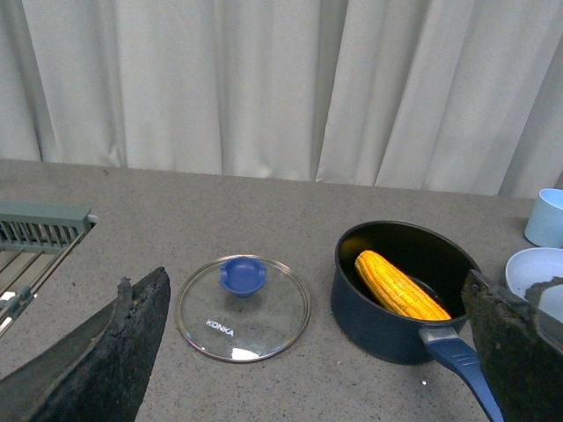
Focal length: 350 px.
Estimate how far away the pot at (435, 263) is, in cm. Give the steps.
Physical size: about 15.3 cm
Opposite edges: (402, 363), (463, 251)
Size in pixels = sqrt((463 - 402)^2 + (363 - 251)^2) = 128 px
Distance = focal length * physical size / size in pixels = 350 * 15.3 / 128 = 41.8 cm
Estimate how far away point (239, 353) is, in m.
0.388
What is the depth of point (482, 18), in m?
0.563
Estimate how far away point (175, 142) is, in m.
0.702
